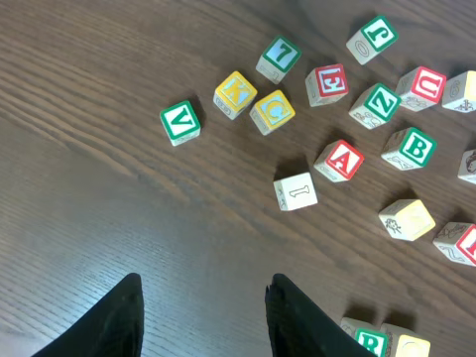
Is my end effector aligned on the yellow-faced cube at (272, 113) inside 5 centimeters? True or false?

False.

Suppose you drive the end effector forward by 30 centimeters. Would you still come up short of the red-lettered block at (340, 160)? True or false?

False.

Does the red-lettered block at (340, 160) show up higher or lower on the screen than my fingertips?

Higher.

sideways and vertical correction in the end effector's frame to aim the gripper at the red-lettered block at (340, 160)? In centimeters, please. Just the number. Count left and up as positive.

[-13.1, -4.6]

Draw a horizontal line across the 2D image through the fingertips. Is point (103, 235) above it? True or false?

True.

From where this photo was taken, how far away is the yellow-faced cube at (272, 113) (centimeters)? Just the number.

30.6

